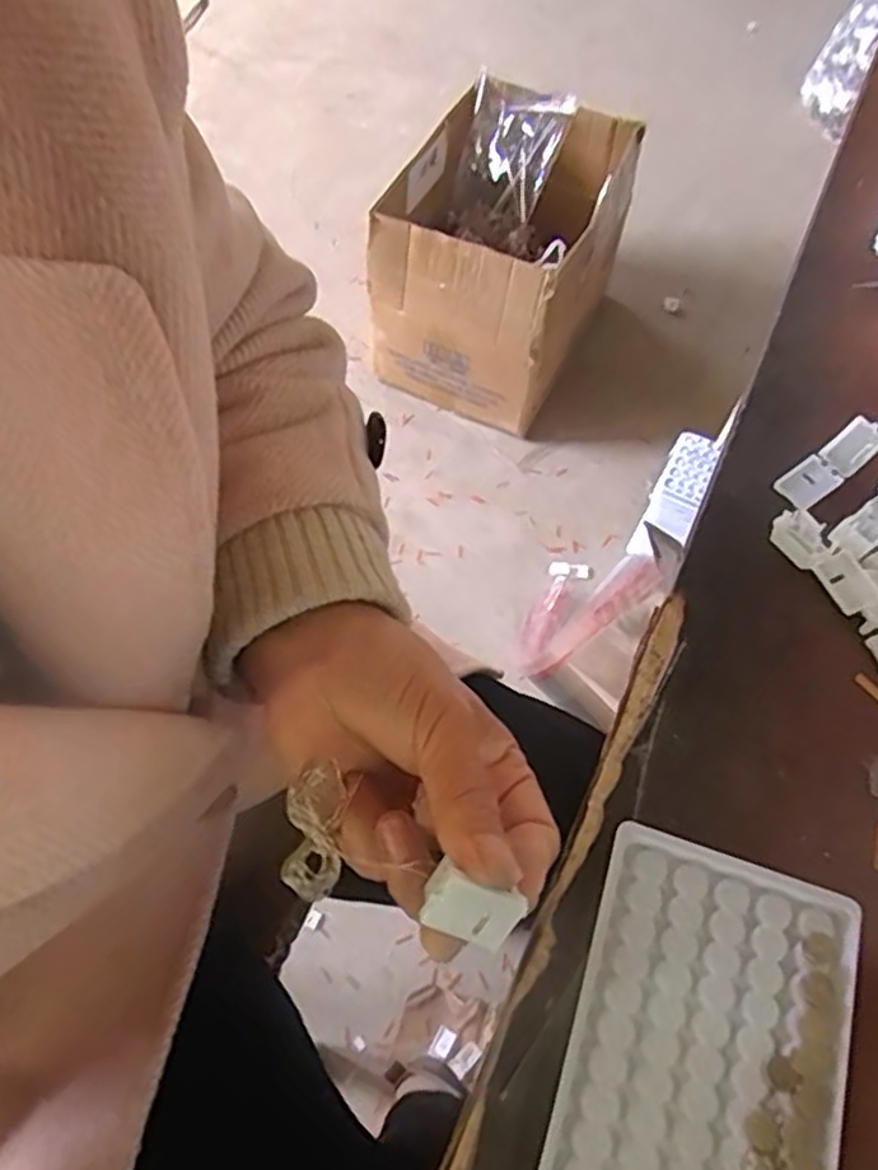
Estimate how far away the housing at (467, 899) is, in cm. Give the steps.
Endpoints: (425, 887), (513, 930)
True size ≈ 2.9 cm
Apparent size = √((513 − 425)² + (930 − 887)²) = 98 px
Focal length ≈ 820 px
Depth = focal length × true size / apparent size = 820 × 2.9 / 98 = 24.3 cm
